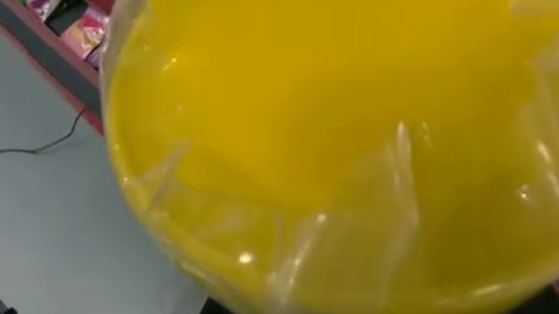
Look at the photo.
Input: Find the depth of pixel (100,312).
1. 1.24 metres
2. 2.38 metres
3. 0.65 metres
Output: 1
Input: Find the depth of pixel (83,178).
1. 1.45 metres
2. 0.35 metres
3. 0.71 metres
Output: 1
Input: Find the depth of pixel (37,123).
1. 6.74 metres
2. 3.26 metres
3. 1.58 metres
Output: 3
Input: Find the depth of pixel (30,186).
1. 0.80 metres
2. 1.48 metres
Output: 2
